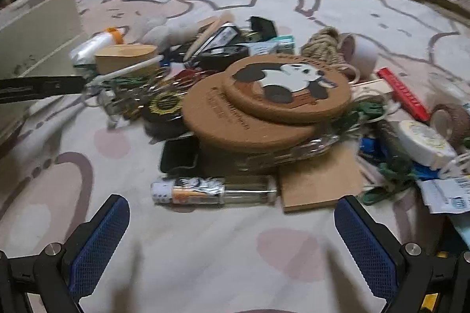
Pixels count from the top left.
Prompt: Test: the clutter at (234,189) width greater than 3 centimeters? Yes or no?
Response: no

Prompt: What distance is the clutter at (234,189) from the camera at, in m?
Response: About 0.145 meters from the camera.

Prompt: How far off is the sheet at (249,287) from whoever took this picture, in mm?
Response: I'd say 108 millimeters.

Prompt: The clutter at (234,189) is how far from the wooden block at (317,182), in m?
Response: About 0.052 meters apart.

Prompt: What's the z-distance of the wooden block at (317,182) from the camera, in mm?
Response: The wooden block at (317,182) sits about 144 millimeters away.

